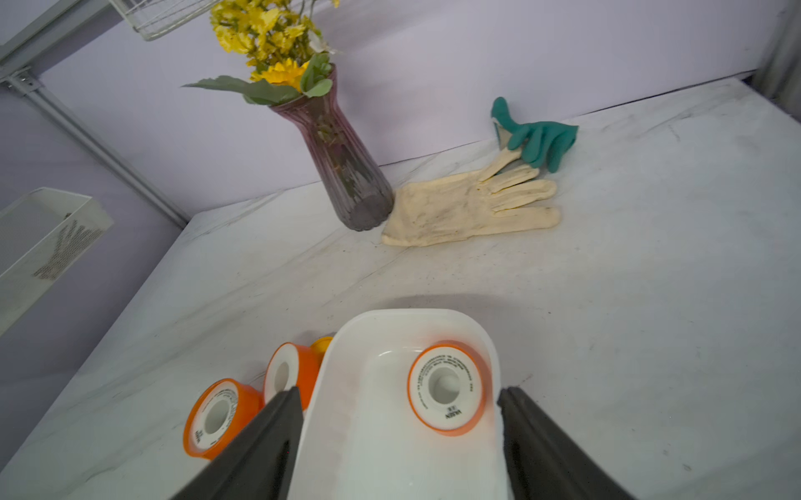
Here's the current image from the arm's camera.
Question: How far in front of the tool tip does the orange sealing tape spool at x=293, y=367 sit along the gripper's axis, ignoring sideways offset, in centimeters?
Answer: 15.6

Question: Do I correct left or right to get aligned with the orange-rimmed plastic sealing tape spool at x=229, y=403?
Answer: left

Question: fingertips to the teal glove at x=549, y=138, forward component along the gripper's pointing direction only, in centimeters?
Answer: 34.5

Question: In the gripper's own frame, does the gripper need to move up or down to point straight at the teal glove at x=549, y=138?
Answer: up

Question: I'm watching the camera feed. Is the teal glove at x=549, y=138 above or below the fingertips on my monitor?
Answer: Above.

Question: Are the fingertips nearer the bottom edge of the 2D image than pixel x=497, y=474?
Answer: No.

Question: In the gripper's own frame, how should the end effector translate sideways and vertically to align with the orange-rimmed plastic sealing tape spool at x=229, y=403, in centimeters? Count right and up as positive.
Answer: -18.4, -19.6

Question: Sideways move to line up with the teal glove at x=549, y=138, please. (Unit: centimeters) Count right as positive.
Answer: +20.8

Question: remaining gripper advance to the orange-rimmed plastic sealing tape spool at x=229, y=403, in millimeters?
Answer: 139

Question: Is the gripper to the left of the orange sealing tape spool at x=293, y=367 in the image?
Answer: No.

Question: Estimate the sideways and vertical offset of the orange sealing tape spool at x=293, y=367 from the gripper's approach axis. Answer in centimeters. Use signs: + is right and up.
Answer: -11.4, -16.2

